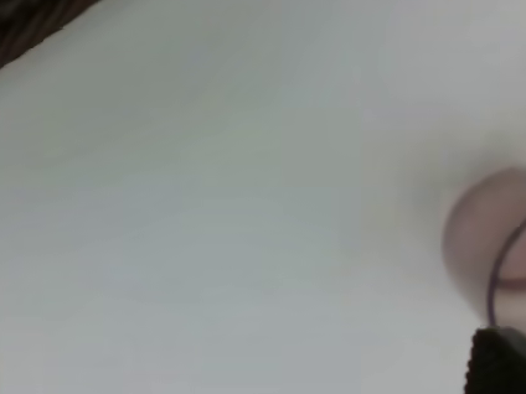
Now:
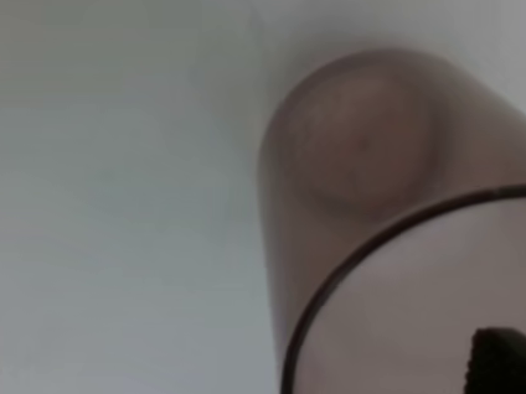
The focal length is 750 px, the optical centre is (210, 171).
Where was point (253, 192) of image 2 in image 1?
[414, 252]
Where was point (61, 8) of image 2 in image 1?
[319, 118]
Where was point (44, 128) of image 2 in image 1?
[291, 188]
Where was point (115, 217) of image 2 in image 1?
[322, 254]
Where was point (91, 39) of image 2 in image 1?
[332, 138]
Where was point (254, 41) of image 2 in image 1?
[429, 155]
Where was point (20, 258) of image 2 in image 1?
[255, 271]
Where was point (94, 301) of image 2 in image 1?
[295, 312]
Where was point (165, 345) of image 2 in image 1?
[335, 355]
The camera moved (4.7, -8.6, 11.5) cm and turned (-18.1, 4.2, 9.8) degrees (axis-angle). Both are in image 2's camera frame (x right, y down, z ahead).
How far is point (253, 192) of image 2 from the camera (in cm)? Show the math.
In image 1: (414, 252)
Lens distortion: small
Without the rotation = (414, 252) rotated by (18.1, -4.2, -9.8) degrees = (350, -18)
Parallax in y = -18 − 192 = -210 px
Pixels from centre = -18 − 171 = -189 px
Depth = (focal length × move down − pixels from centre × move ahead) ÷ parallax = (750 × (-8.6) − (-189) × 11.5) ÷ (-210) = (-6450 − (-2173.5)) ÷ (-210) = -4276.5 ÷ (-210) = 20.4 cm
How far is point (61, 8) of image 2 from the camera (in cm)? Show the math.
In image 1: (319, 118)
Lens distortion: small
Without the rotation = (319, 118) rotated by (18.1, -4.2, -9.8) degrees = (237, -147)
Parallax in x = 237 − 61 = 176 px
Pixels from centre = 237 − 210 = 27 px
Depth = (focal length × move right − pixels from centre × move ahead) ÷ parallax = (750 × 4.7 − 27 × 11.5) ÷ 176 = (3525 − 310.5) ÷ 176 = 3214.5 ÷ 176 = 18.3 cm
